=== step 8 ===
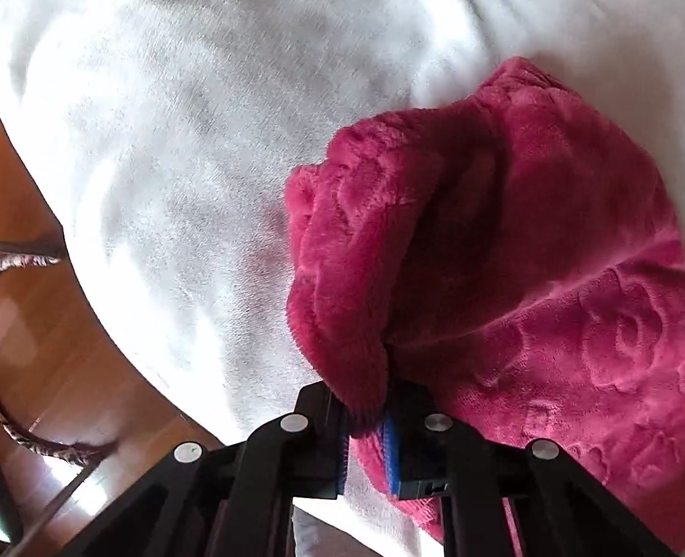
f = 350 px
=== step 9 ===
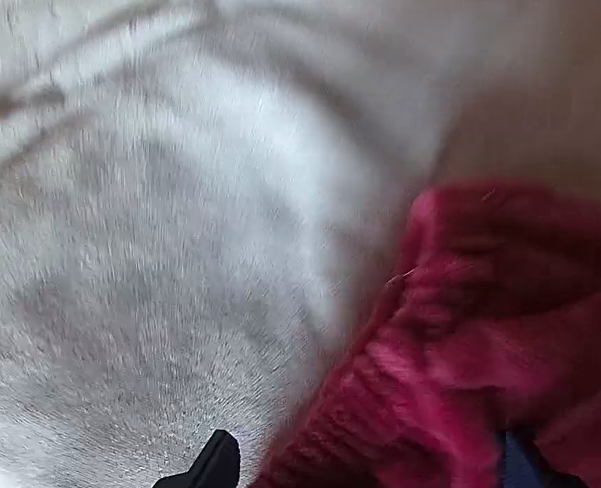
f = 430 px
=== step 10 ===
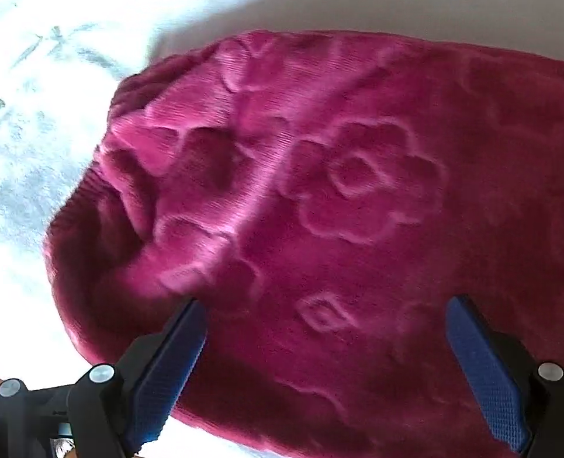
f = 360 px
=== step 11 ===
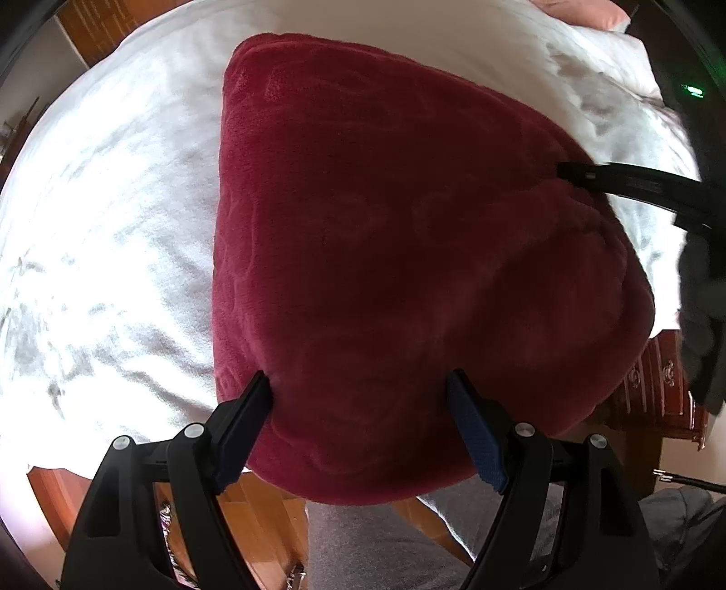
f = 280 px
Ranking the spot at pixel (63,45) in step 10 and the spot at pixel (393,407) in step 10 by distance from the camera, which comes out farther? the spot at pixel (63,45) in step 10
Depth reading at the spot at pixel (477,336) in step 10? 3.6 inches
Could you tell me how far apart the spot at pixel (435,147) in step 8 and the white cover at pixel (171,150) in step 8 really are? 5.3 inches
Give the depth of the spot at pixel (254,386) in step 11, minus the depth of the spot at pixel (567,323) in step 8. -2.9 inches
